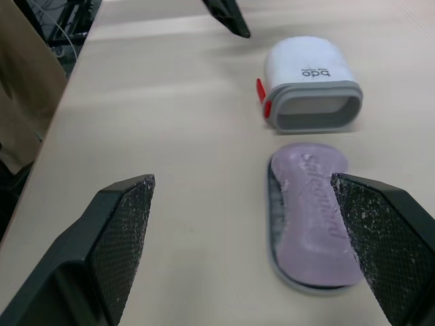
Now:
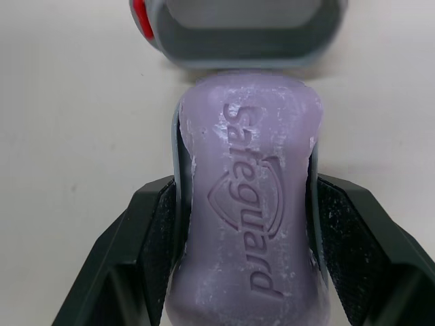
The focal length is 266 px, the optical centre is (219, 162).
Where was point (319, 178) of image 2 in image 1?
on the gripper
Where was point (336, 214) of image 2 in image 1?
on the gripper
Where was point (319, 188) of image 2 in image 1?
on the gripper
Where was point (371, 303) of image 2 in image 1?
on the gripper
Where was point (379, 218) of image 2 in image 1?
on the gripper
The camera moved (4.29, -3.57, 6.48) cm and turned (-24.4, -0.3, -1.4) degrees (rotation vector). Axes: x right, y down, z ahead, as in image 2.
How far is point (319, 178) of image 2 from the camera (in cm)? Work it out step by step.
Match in image 1: it moves with the camera, so can't triangulate
Depth ~ 9.0 cm
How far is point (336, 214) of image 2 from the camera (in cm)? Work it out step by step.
Match in image 1: it moves with the camera, so can't triangulate
Depth ~ 7.6 cm
